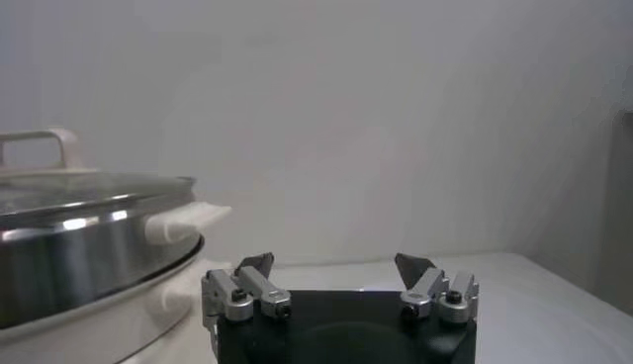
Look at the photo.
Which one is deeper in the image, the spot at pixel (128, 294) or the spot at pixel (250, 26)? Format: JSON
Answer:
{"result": "spot at pixel (250, 26)"}
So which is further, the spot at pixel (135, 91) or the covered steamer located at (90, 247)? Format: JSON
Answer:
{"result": "spot at pixel (135, 91)"}
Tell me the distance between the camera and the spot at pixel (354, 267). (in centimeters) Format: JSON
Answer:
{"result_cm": 64.6}
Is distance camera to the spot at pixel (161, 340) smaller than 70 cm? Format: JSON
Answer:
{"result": true}
